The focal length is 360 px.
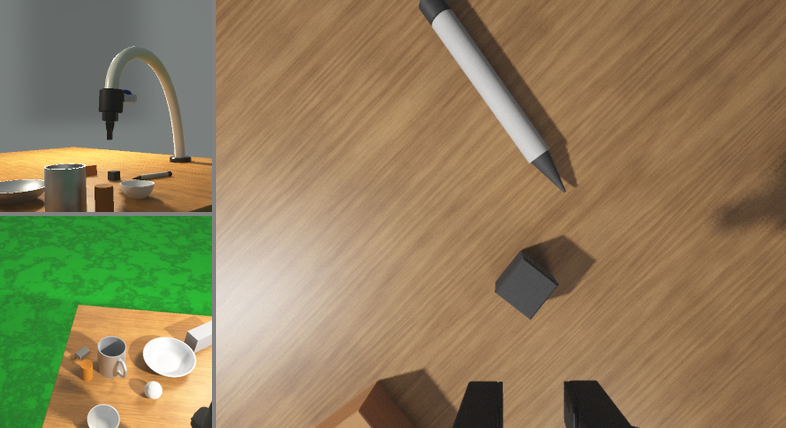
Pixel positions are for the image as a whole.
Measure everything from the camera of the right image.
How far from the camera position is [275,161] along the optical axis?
0.750 feet

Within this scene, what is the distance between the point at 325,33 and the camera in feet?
0.736

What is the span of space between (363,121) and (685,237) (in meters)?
0.221

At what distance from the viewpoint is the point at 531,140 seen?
213 millimetres

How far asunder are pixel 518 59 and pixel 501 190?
0.083 metres

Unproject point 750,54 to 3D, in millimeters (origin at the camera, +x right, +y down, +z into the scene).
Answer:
(159, -101, 226)

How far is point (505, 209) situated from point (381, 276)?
0.303 feet

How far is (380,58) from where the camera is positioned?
0.739 ft

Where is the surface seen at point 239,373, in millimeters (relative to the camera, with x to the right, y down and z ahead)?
(-173, 105, 236)

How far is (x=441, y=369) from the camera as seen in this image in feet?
0.778

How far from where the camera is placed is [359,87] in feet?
0.742

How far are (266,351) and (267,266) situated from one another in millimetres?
57

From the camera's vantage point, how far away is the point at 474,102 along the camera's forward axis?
0.227 meters

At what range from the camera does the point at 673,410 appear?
24.0cm
